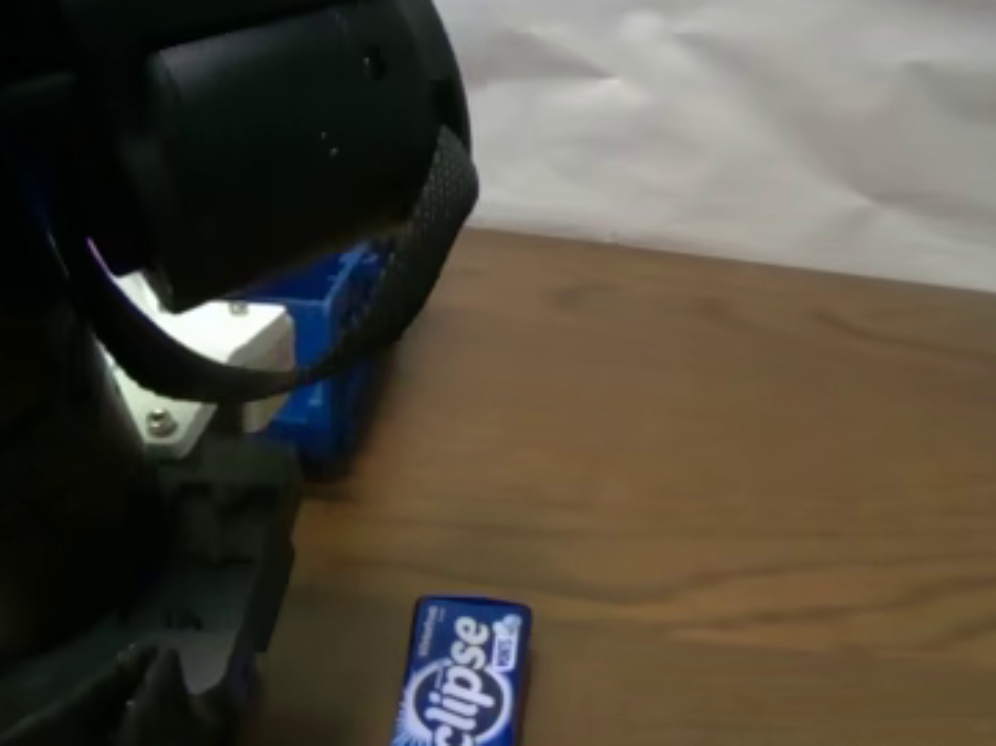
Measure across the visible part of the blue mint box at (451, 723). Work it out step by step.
True size ~ 3.4 cm
Edge pixels: (398, 719), (518, 730)
Size in the image = sqrt((518 - 398)**2 + (730 - 719)**2) = 121 px
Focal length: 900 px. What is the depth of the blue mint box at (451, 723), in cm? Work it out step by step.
Depth = focal length * true size / size in the image = 900 * 3.4 / 121 = 25.3 cm
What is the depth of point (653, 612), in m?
0.334
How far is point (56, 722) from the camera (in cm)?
7.2
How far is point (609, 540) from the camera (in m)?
0.365
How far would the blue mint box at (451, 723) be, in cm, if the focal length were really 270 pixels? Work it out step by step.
Depth = focal length * true size / size in the image = 270 * 3.4 / 121 = 7.6 cm
